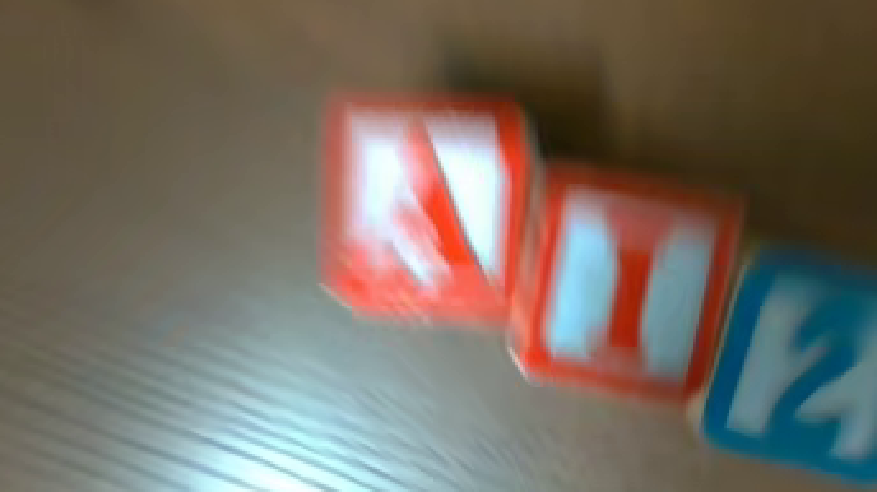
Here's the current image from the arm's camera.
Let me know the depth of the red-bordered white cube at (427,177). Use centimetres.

~12.7 cm

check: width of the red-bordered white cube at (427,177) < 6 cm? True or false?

True

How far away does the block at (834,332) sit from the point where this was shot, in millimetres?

~123 mm

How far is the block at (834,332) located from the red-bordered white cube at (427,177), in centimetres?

~6.6 cm

